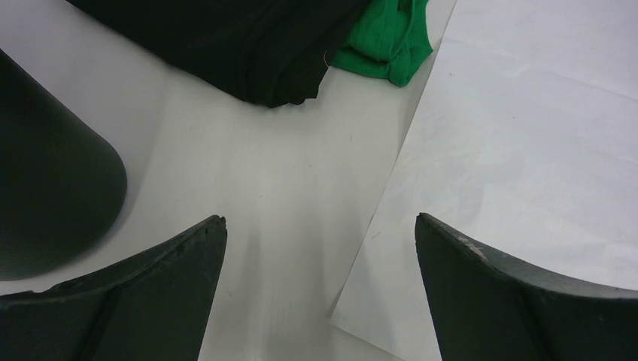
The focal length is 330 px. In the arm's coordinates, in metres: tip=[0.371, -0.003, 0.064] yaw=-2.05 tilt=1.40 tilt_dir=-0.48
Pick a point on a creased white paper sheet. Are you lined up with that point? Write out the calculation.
Creased white paper sheet: at (517, 165)
Where the gripper would land if lowered straight down: (319, 256)
Error right in the picture ~ 0.139 m
Error up in the picture ~ 0.062 m
Picture right, in the arm's axes = (cos(yaw), sin(yaw)) = (cos(-2.05), sin(-2.05)) = (-0.461, -0.887)
Picture up, in the arm's axes = (-sin(yaw), cos(yaw)) = (0.887, -0.461)
Move = error right * picture right + error up * picture up = 0.139 * (-0.461, -0.887) + 0.062 * (0.887, -0.461) = (-0.009, -0.152) m
Goal = tip + move = (0.371, -0.003) + (-0.009, -0.152) = (0.362, -0.155) m
Length of the move = sqrt((-0.009)**2 + (-0.152)**2) = 0.152 m
Lined up (within 0.02 m)? 0.152 >= 0.02, so no
